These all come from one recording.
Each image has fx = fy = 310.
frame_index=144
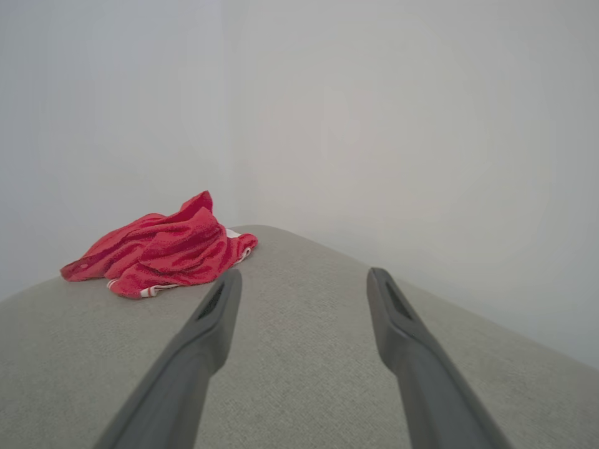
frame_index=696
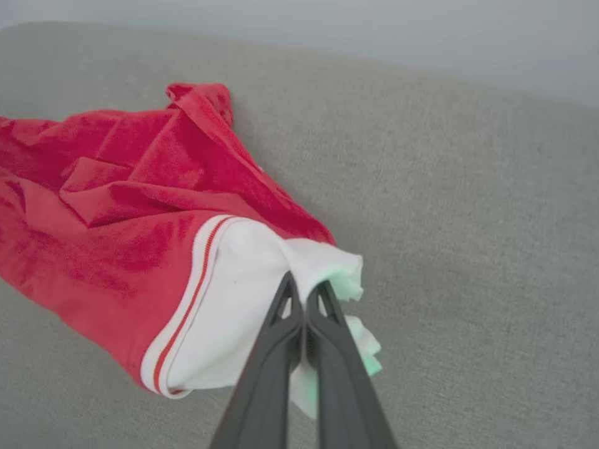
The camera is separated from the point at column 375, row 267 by 236mm.
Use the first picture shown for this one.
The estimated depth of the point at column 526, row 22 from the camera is 379mm.
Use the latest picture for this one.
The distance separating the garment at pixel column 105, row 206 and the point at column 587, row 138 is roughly 393mm.
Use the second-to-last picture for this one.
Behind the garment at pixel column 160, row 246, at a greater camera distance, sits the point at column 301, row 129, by 306mm.
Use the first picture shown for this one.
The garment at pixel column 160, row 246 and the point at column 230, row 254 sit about 97mm from each other.
